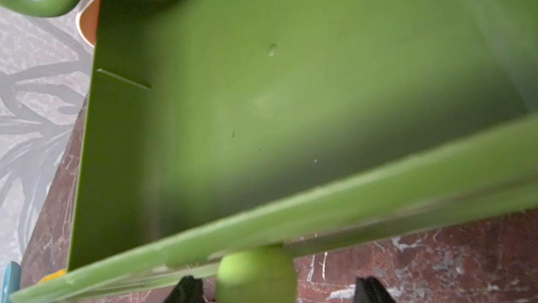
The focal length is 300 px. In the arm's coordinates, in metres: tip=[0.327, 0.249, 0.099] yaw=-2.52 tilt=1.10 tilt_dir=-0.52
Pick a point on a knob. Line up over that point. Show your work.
Knob: pixel (256, 291)
Going straight down, the gripper lands at: (278, 288)
Gap right in the image ≈ 0.006 m (measured in the arm's xy plane; from this camera angle, the point appears left of the landing spot)
Gap up in the image ≈ 0.000 m
Image right, in the arm's axes = (cos(yaw), sin(yaw)) = (cos(-2.52), sin(-2.52)) = (-0.813, -0.582)
Image up, in the arm's axes = (-sin(yaw), cos(yaw)) = (0.582, -0.813)
Move = gap right * image right + gap up * image up = 0.006 * (-0.813, -0.582) + 0.000 * (0.582, -0.813) = (-0.005, -0.003) m
Target = tip + move = (0.327, 0.249) + (-0.005, -0.003) = (0.322, 0.246) m
Length of the move = sqrt((-0.005)^2 + (-0.003)^2) = 0.006 m
Lined up already (within 0.02 m)? 0.006 < 0.02, so yes
